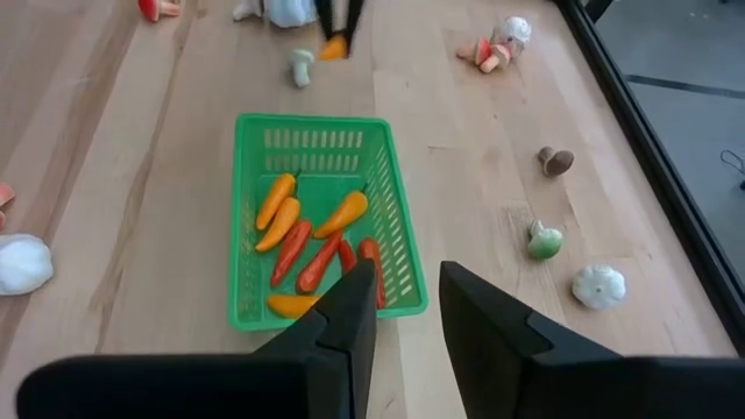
From the TCP, which is closer: the green basket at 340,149 or the small white mushroom at 300,58?

green basket

my fingertips and the small pale mushroom at 557,161, less than 19 inches apart?

Yes

